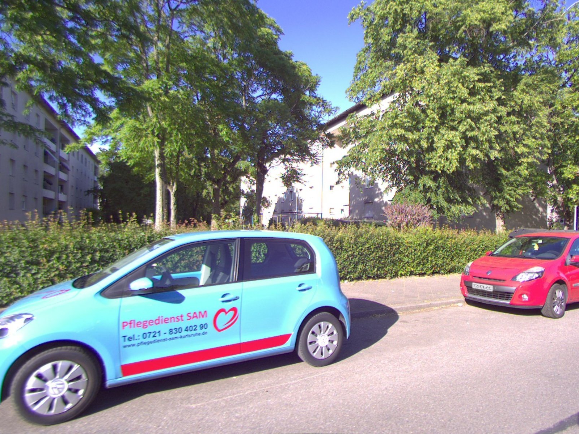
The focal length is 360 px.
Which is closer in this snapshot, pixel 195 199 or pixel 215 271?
pixel 215 271

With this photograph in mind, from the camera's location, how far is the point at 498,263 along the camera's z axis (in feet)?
21.3

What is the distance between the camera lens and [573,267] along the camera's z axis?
637 centimetres

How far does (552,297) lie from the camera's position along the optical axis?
592 cm

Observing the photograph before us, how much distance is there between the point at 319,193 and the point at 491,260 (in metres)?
38.0

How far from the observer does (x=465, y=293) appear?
21.9 ft

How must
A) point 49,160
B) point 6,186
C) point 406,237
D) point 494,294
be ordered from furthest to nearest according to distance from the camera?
point 49,160 → point 6,186 → point 406,237 → point 494,294

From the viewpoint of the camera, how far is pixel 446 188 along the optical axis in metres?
16.9

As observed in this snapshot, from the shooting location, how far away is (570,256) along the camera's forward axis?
245 inches

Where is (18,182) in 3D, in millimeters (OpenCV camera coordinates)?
(-24295, -3021, 33929)

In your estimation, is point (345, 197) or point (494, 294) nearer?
point (494, 294)

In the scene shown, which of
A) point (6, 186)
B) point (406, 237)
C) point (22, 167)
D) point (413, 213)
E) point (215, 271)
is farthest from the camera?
point (22, 167)

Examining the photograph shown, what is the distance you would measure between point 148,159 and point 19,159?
77.8 feet

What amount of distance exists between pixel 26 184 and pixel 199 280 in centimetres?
3951

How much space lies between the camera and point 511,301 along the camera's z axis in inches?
232

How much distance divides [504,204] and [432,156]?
19.1 ft

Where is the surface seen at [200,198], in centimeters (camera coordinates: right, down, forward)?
(-958, -192, 3943)

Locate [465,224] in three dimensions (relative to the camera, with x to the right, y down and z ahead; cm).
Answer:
(1324, 50, 2589)

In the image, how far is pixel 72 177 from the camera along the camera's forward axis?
55.6 metres

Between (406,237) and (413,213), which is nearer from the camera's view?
(406,237)

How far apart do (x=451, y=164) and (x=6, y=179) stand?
3448cm

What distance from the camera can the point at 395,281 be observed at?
9.36 meters

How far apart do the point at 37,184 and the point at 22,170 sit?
3.84m
